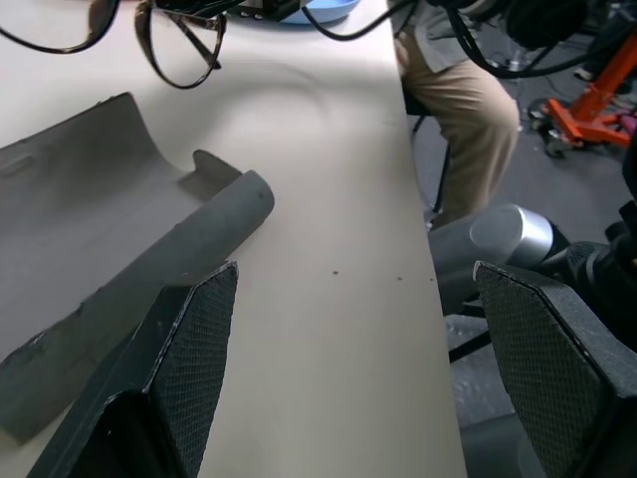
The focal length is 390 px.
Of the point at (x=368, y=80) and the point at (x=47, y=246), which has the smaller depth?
point at (x=47, y=246)

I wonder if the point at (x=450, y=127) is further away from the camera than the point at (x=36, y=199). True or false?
true

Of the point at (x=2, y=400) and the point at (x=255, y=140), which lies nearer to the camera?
point at (x=2, y=400)

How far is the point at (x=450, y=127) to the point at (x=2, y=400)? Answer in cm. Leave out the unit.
104.7

